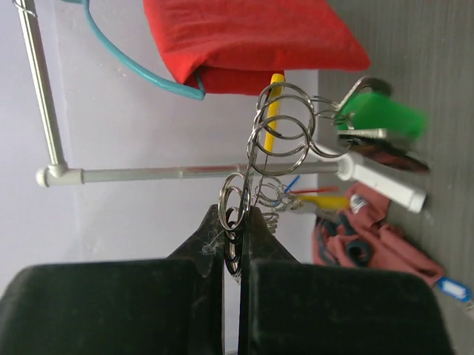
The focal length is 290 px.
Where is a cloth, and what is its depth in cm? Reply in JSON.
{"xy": [235, 42], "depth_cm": 31.4}
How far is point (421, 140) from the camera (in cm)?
44.0
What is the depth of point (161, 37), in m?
0.332
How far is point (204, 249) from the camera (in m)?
0.088
